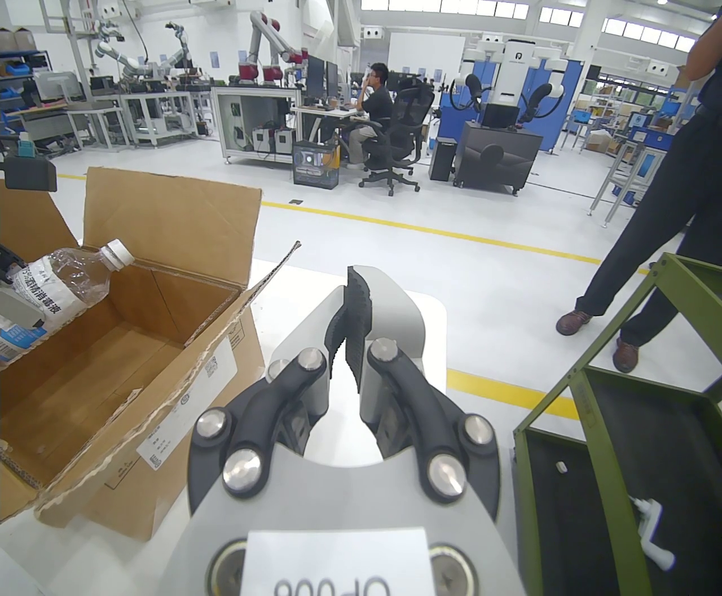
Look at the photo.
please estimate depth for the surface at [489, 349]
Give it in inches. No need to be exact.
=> Relative to the camera, the surface at [489, 349] sits at a depth of 50 in.
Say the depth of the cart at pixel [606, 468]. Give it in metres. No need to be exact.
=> The cart at pixel [606, 468] appears at a camera distance of 0.46 m.
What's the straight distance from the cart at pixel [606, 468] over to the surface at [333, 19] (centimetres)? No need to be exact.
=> A straight line from the cart at pixel [606, 468] to the surface at [333, 19] would be 744 cm long.
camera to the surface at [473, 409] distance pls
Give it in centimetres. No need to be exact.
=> From the viewpoint of this photo, the surface at [473, 409] is 102 cm away.
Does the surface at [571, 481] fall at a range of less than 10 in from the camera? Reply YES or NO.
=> NO
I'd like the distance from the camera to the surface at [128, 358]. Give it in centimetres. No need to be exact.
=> From where the picture was taken, the surface at [128, 358] is about 42 cm away.
